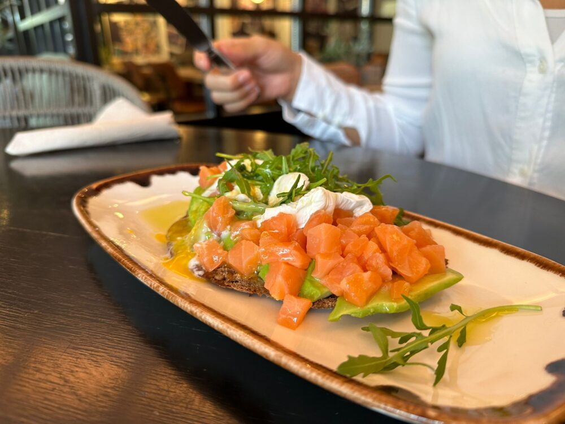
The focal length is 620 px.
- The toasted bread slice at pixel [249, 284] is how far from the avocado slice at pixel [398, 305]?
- Approximately 81 millimetres
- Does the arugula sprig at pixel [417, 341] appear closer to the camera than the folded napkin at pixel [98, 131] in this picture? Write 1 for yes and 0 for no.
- 1
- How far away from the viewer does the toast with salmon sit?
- Approximately 332 millimetres
